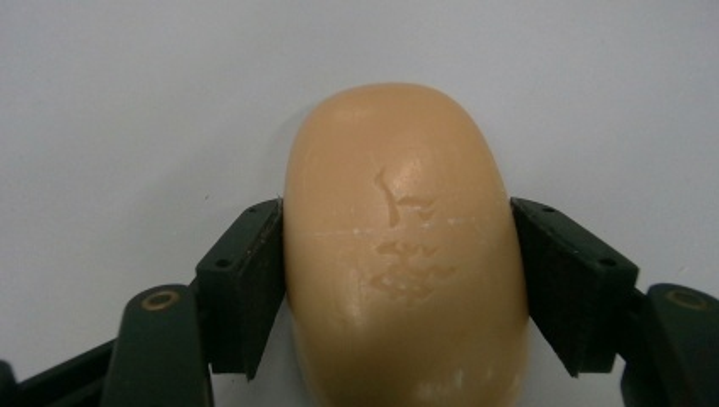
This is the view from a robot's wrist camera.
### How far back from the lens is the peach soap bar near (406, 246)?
It's roughly 7.3 centimetres from the lens.

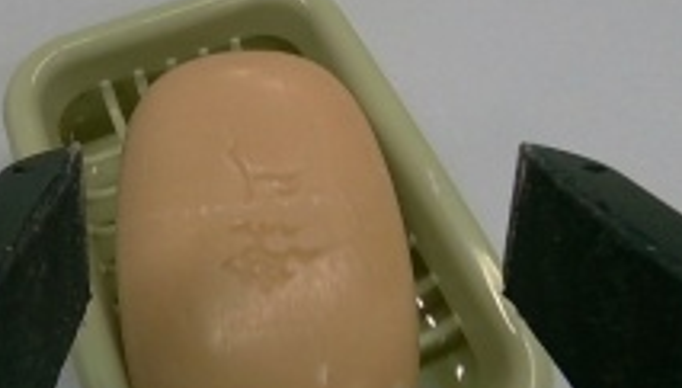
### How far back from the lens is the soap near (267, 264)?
It's roughly 11.7 centimetres from the lens.

